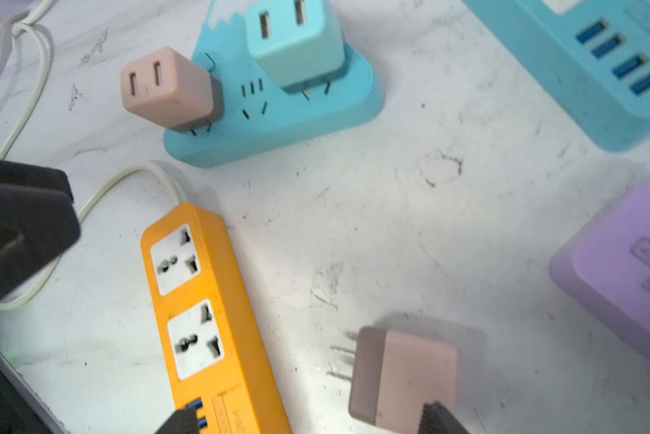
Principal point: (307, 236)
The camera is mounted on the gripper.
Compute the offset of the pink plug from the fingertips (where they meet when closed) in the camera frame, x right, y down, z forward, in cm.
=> (4.5, 1.1, 5.8)
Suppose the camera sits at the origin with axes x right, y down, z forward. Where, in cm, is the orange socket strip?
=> (-5.7, 5.6, 19.1)
